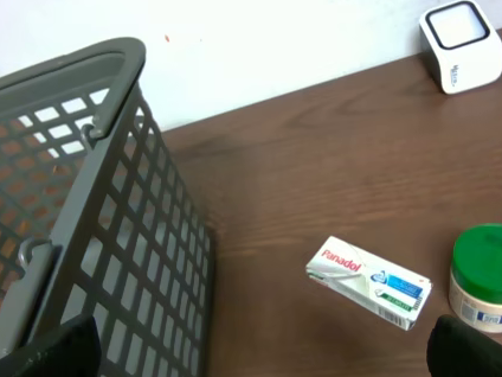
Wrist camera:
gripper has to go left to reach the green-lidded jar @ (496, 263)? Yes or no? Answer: no
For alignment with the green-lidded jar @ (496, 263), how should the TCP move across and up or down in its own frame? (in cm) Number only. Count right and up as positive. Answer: (+18.7, -11.0)
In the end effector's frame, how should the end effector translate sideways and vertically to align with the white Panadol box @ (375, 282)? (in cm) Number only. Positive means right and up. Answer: (+11.2, -17.4)
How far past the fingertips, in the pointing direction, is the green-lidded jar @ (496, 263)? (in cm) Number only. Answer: 18.3
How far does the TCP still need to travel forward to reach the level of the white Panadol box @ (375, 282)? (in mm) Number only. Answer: 240
